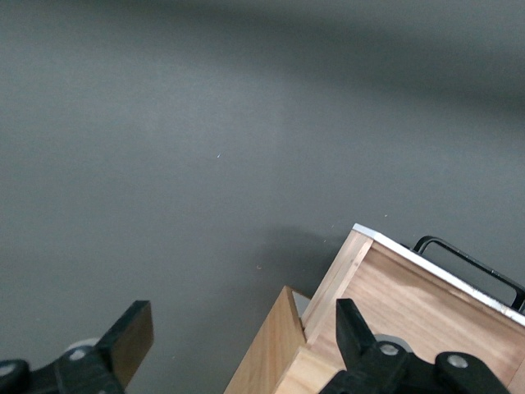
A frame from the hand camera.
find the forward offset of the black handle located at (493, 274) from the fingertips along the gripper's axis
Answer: Approx. 23.5 cm.
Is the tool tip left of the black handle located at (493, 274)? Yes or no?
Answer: yes
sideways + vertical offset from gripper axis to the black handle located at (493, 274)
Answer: 30.2 cm to the right, 5.3 cm down.
